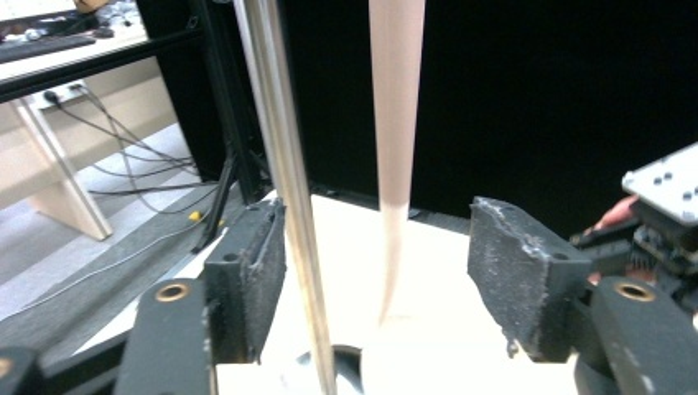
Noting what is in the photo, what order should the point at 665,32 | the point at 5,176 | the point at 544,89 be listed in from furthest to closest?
the point at 5,176
the point at 544,89
the point at 665,32

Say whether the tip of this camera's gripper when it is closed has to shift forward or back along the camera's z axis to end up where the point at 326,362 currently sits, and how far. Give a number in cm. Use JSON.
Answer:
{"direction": "forward", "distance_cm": 16.3}

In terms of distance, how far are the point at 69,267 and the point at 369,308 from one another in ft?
5.008

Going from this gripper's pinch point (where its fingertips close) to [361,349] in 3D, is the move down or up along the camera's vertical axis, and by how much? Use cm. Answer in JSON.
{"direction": "down", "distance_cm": 15.9}

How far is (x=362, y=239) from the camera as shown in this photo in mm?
542

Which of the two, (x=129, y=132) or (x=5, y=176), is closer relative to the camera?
(x=5, y=176)

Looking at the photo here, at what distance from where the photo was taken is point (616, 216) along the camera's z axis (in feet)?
0.988

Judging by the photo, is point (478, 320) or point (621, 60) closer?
point (478, 320)

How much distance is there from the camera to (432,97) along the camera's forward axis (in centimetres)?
93.9

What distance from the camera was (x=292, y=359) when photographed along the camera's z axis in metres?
0.391

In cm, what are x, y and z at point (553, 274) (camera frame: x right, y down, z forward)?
(4.1, 1.5, 7.1)

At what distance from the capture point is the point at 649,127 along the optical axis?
28.69 inches

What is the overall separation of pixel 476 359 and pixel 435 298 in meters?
0.086

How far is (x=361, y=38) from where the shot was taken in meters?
0.983

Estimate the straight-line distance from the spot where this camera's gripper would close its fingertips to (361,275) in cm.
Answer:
38.4

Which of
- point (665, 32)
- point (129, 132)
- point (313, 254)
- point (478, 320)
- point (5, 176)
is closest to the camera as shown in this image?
point (313, 254)

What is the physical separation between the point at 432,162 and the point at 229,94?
2.620ft

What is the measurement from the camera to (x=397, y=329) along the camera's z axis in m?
0.417

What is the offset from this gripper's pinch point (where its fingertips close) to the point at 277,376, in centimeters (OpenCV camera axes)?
(-8.4, 17.8, 25.6)

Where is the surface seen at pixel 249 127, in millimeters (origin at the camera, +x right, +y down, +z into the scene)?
(-408, -287, 1459)

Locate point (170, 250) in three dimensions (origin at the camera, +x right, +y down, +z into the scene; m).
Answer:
(-0.746, 0.222, 1.484)

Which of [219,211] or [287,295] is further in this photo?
[219,211]

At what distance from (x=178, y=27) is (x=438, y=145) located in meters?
0.981

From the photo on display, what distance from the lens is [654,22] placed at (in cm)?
64.3

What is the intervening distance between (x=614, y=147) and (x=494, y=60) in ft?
1.070

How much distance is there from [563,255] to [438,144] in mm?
969

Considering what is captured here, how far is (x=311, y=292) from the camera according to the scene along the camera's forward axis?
22.5 centimetres
